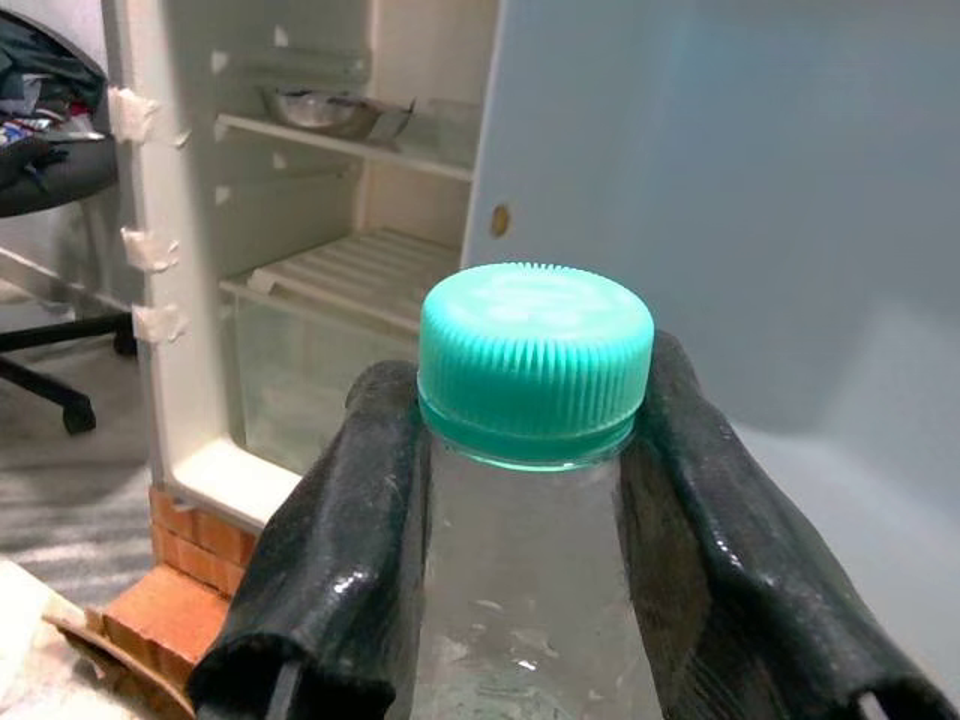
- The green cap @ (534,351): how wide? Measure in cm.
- The green cap @ (534,351): about 2.7 centimeters.
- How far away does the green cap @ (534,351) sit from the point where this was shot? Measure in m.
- 0.065 meters, roughly.
